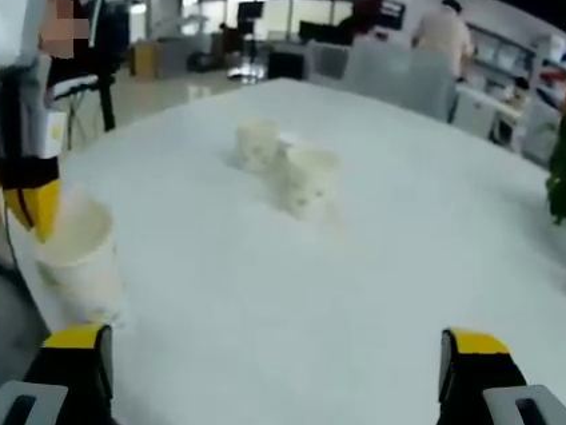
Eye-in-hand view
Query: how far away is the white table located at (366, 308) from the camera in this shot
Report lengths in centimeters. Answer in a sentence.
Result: Along the camera's viewing axis, the white table located at (366, 308) is 27.9 cm out.
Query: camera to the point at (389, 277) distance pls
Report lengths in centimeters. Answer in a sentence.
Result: The depth of the point at (389, 277) is 31.6 cm.
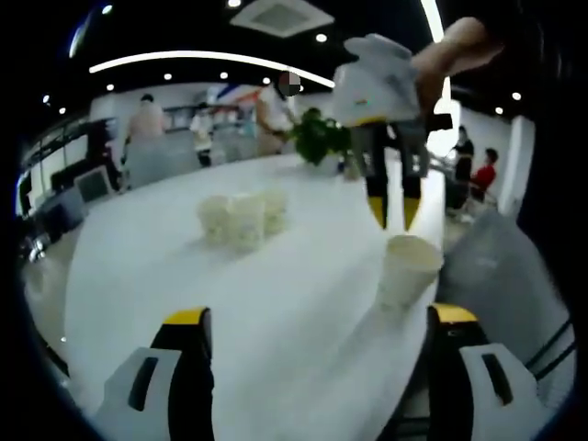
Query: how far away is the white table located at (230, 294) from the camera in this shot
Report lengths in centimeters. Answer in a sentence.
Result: Along the camera's viewing axis, the white table located at (230, 294) is 25.3 cm out.
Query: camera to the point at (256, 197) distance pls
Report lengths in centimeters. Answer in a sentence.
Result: The depth of the point at (256, 197) is 37.5 cm.
